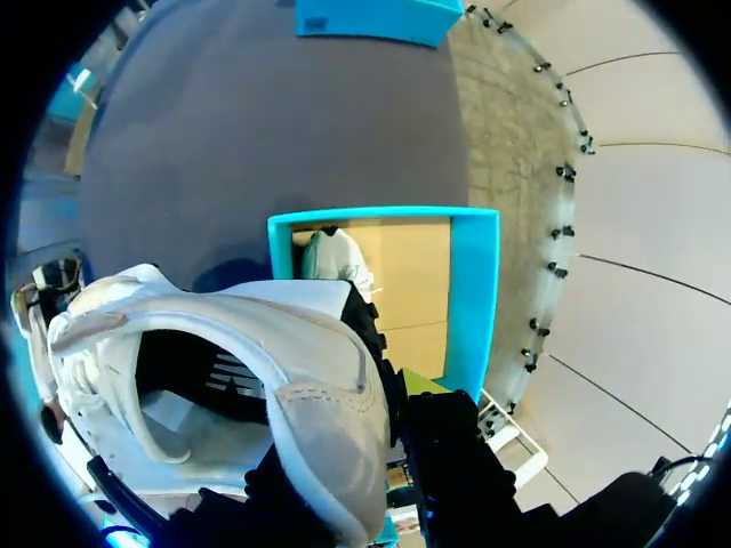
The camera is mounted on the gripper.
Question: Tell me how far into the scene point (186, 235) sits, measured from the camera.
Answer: 12.8 inches

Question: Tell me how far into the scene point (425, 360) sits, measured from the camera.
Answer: 19.5 inches

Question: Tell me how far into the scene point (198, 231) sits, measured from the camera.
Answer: 13.0 inches

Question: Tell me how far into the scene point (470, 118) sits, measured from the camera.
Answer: 45.1 inches

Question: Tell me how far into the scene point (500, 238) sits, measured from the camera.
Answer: 54.4 inches

